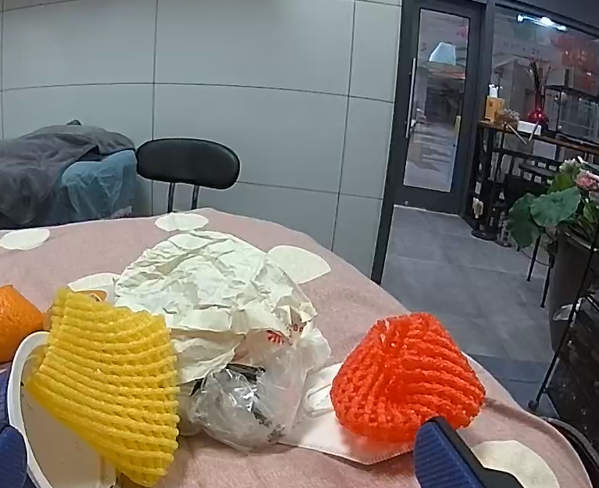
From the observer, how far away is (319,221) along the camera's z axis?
1507 mm

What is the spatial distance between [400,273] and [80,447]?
9.373 ft

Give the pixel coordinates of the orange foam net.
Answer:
(409,382)

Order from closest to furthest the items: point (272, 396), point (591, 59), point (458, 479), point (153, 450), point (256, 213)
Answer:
point (458, 479) < point (153, 450) < point (272, 396) < point (256, 213) < point (591, 59)

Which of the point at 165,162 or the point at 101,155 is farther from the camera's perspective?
the point at 165,162

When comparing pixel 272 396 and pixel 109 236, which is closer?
pixel 272 396

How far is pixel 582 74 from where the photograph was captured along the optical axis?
4.096 metres

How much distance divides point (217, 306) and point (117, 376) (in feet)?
0.287

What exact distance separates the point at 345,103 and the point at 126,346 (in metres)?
1.268

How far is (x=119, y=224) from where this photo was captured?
1.897ft

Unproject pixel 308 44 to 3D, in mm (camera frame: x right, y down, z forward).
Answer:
(43, -588, 1339)

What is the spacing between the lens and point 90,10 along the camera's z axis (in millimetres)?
1322

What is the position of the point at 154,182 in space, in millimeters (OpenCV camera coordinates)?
(-435, -191, 1400)

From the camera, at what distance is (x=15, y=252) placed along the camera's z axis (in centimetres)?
47.7

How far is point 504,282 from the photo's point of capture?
304.2cm

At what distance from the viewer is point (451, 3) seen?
4.039 meters

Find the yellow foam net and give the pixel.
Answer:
(108, 385)

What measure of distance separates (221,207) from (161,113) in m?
0.356

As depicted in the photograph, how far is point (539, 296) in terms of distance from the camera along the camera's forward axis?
2868mm
